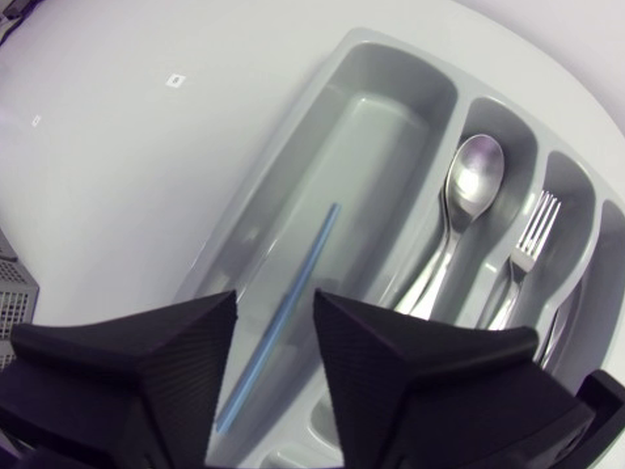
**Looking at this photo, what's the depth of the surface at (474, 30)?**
~238 millimeters

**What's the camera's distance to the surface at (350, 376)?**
~68 millimeters

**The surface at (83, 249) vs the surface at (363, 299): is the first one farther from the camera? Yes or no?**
yes

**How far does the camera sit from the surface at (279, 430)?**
~132 millimeters

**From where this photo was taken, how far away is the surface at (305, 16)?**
~246 millimeters

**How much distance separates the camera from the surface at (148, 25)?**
~262 millimeters

